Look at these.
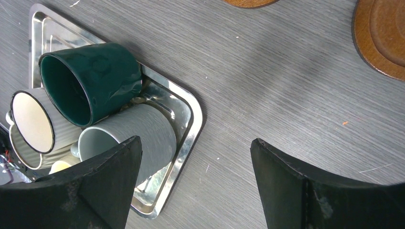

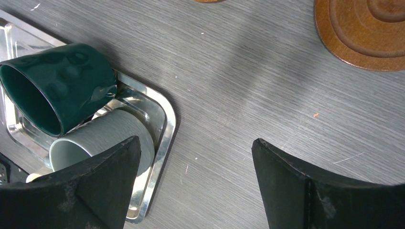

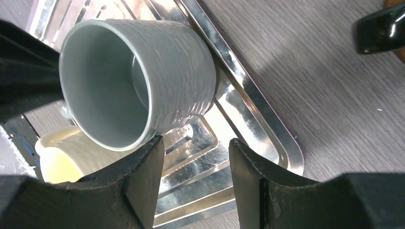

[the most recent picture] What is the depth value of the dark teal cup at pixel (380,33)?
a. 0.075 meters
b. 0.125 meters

a

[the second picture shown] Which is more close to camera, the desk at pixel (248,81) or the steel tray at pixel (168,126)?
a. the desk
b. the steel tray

a

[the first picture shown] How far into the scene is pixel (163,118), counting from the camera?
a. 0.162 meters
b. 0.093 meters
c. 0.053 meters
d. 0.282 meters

d

